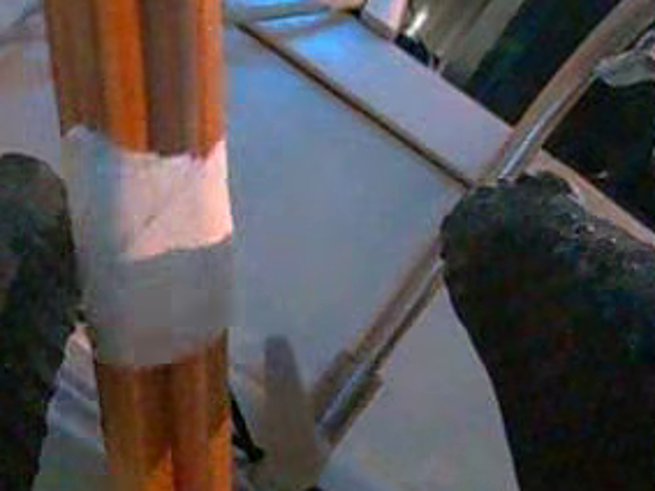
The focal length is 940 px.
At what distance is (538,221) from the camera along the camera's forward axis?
0.316 ft

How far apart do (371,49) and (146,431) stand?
0.405m

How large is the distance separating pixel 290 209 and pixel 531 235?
1.315 ft

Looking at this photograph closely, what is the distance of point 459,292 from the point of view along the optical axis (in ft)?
0.352

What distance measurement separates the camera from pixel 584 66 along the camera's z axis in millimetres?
443

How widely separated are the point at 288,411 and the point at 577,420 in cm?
36.5

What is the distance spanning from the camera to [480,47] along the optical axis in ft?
2.019

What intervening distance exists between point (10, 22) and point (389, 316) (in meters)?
0.250

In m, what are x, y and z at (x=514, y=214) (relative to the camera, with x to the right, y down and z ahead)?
(0.019, -0.003, 0.099)

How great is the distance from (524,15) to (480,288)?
52.8 centimetres

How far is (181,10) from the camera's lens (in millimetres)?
68

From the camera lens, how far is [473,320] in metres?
0.103

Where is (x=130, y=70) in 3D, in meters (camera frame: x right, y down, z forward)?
(-0.015, -0.013, 0.069)

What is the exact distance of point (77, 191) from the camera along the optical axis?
74mm

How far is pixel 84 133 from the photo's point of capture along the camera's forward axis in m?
0.071

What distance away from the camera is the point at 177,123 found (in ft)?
0.239

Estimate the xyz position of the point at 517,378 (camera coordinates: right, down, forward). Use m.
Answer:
(0.017, 0.012, 0.091)
